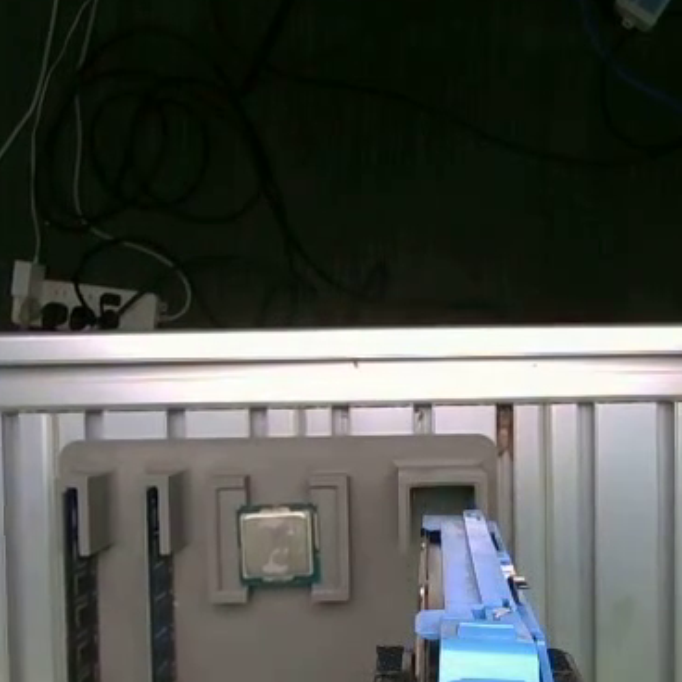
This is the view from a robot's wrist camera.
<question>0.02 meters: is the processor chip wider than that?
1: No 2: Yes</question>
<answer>2: Yes</answer>
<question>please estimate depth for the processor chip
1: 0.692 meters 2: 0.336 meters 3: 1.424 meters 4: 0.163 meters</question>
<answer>2: 0.336 meters</answer>
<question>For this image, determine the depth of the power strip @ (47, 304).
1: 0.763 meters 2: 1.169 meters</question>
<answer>2: 1.169 meters</answer>
